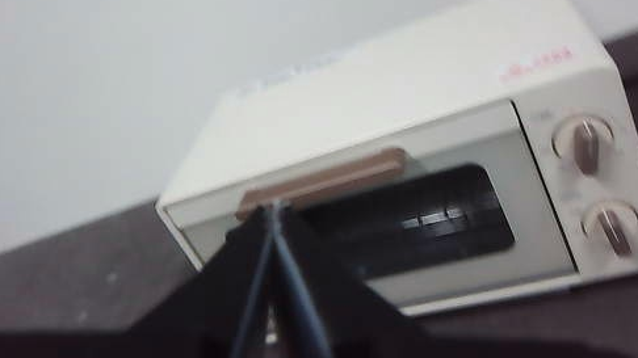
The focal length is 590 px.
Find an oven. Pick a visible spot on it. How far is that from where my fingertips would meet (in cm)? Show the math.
Where the fingertips would meet: at (278, 218), depth ≈ 13.4 cm
Oven: at (439, 147), depth ≈ 42.1 cm
Ahead = object depth − fingertip depth = 42.1 − 13.4 = 28.7 cm
Right of the fingertips ≈ 11.4 cm
Down from the fingertips ≈ 0.5 cm
Straight-line distance = √(ahead² + right² + down²) = √(28.7² + 11.4² + 0.5²) = 30.9 cm
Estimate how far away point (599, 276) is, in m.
0.446
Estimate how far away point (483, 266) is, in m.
0.468
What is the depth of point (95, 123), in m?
0.963
